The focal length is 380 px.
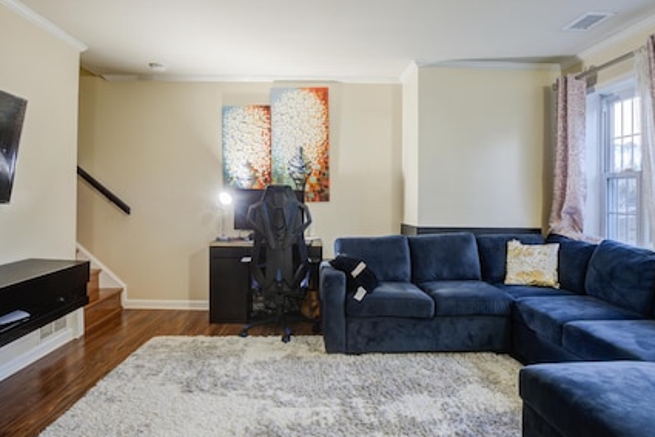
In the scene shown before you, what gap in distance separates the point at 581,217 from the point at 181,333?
372 centimetres

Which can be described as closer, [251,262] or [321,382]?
[321,382]

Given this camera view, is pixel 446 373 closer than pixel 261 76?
Yes

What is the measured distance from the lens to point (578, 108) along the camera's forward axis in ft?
11.0

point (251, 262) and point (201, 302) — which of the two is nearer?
point (251, 262)

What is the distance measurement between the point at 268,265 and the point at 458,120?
235cm

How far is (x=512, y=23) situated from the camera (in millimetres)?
2842

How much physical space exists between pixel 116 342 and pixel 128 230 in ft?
4.64

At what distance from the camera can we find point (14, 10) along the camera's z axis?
2.54 meters

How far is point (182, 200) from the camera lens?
166 inches

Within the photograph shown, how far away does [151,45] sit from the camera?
3261 mm

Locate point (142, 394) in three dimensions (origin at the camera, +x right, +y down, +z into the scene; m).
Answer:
(-1.13, 1.06, 2.36)

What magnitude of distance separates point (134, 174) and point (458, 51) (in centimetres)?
360

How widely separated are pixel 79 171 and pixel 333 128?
280 cm

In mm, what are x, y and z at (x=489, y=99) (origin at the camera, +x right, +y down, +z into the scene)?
(1637, -1220, 3779)

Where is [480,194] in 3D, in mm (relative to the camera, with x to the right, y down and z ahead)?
(1545, -256, 3841)

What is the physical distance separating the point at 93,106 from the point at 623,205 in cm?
538

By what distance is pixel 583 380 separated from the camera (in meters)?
1.55

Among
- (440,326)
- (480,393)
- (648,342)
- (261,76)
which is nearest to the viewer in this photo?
(648,342)

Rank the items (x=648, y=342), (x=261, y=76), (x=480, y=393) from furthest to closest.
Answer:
(x=261, y=76) > (x=480, y=393) > (x=648, y=342)

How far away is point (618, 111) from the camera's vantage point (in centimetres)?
338

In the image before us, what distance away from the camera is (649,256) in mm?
2561

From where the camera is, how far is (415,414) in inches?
85.2
